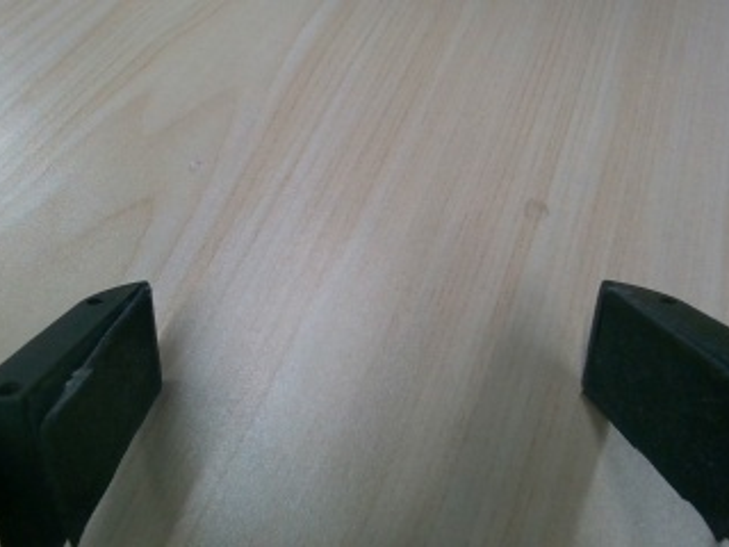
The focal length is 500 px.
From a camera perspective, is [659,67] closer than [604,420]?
No

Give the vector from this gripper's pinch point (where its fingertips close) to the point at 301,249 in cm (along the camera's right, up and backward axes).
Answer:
(-1.5, 1.3, -0.4)

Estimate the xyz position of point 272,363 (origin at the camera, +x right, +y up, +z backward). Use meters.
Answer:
(-0.020, -0.019, -0.105)

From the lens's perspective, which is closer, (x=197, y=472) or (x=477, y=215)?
(x=197, y=472)

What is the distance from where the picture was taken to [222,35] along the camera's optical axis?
0.496 feet

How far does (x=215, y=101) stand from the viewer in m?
0.138

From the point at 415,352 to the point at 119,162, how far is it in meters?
0.090

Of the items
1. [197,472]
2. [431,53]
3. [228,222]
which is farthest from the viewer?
[431,53]

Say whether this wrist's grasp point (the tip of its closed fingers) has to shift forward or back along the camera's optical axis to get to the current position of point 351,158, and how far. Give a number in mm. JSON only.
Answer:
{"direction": "forward", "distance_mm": 18}

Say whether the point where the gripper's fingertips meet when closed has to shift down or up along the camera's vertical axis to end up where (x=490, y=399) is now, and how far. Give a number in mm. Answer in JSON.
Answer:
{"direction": "down", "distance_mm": 19}

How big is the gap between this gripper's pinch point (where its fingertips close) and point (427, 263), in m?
0.018

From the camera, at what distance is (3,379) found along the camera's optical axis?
0.057 metres

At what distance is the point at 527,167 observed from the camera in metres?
0.135

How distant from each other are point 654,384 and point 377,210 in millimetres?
70

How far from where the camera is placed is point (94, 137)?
0.422ft

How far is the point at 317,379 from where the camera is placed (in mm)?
104

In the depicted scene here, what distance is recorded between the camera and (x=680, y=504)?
98 mm

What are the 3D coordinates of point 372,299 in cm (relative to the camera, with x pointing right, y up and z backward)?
(0.2, -0.6, -11.4)

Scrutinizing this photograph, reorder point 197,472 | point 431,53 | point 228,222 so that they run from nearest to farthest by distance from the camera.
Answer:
point 197,472 → point 228,222 → point 431,53

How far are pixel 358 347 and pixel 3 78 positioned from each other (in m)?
0.131

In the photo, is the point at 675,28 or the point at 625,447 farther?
the point at 675,28

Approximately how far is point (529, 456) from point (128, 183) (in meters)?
0.113

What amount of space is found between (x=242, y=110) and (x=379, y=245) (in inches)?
2.24

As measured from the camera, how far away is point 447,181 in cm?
13.1

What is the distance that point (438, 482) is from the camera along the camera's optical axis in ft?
0.318

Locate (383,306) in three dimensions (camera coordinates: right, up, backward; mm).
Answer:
(4, -7, -113)

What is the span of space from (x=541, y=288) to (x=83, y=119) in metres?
0.129
